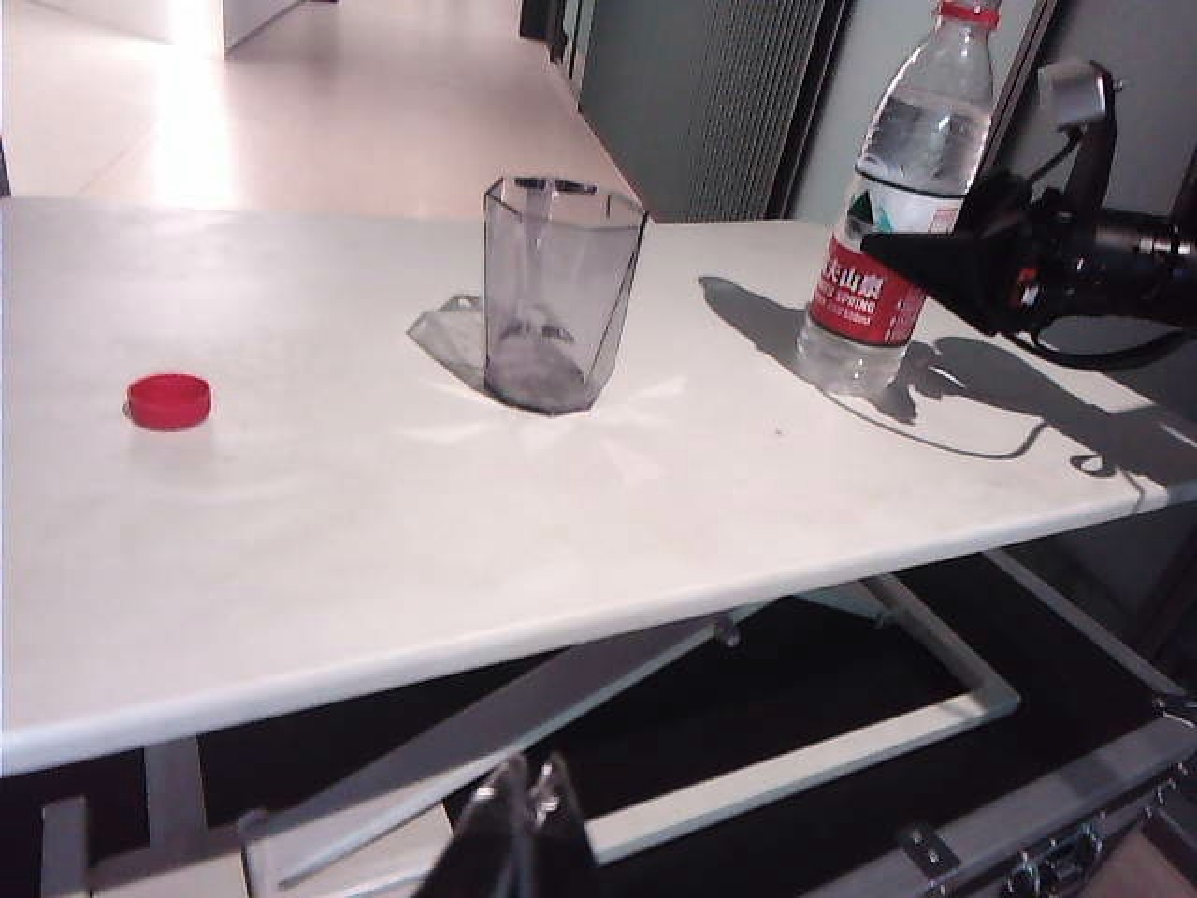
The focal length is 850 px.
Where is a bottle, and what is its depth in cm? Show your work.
Location: (924, 141)
Opposite edges: (856, 175), (958, 211)
Size in the image = √((958 - 856)² + (211 - 175)²) = 108 px
Real size ≈ 6.0 cm
Depth = focal length · real size / size in the image = 850 · 6.0 / 108 = 47.2 cm
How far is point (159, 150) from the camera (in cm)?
304.9
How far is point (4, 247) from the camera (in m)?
0.499
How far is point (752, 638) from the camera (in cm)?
67.1
